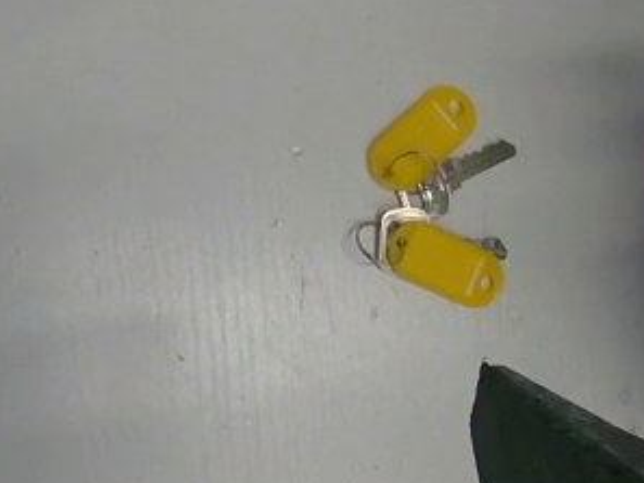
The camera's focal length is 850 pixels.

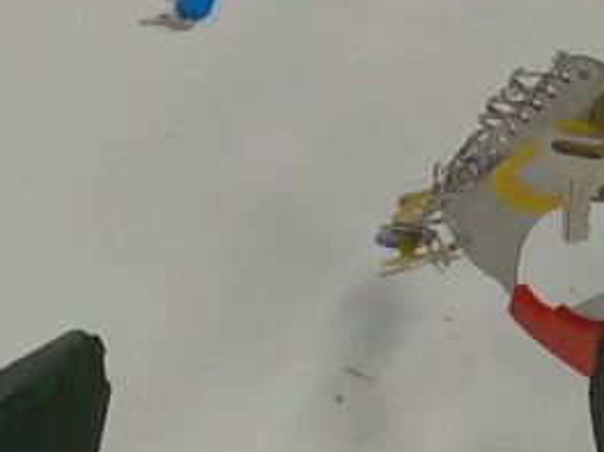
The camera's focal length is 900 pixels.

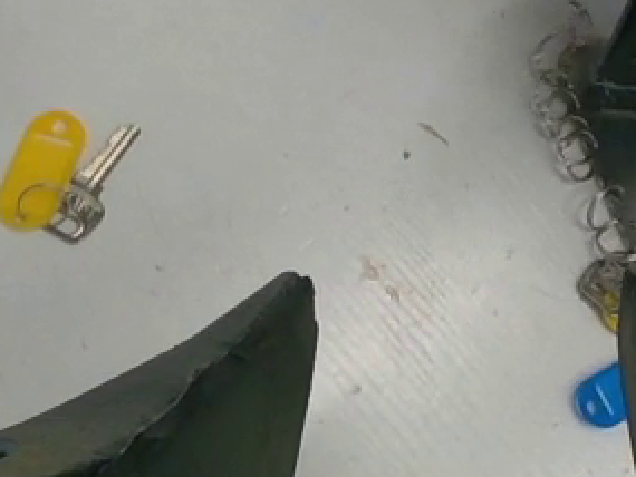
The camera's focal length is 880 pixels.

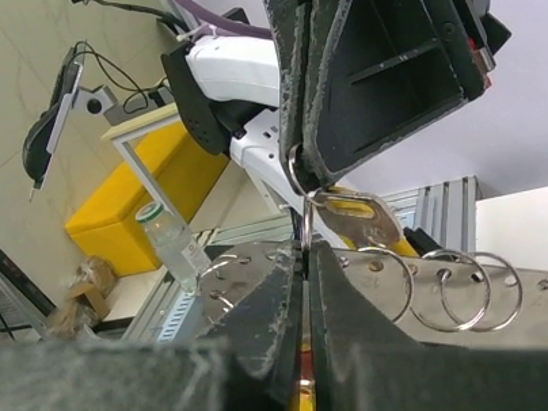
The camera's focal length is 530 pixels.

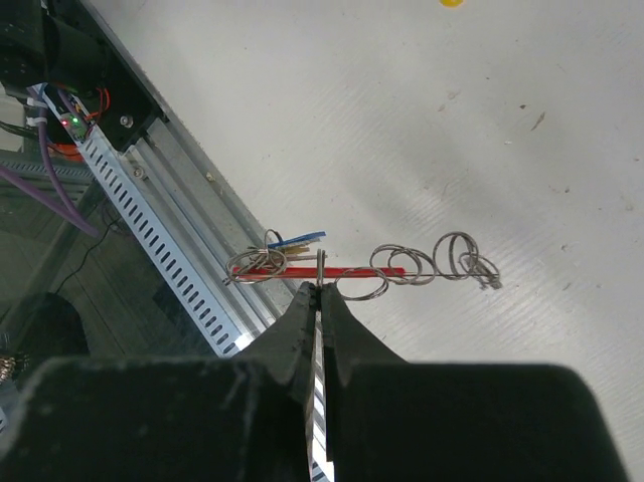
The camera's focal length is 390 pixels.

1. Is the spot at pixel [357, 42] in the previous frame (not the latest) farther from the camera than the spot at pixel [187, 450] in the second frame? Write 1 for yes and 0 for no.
0
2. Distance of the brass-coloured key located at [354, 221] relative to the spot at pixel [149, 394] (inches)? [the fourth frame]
roughly 4.6 inches
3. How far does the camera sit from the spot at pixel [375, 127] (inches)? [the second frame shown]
roughly 20.5 inches
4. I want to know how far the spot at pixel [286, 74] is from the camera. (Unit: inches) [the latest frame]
roughly 14.2 inches
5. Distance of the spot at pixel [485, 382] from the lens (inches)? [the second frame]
roughly 17.8 inches
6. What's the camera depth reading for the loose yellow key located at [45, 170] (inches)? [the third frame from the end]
roughly 13.9 inches
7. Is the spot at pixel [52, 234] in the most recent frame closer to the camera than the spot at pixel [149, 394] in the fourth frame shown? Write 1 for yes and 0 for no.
0
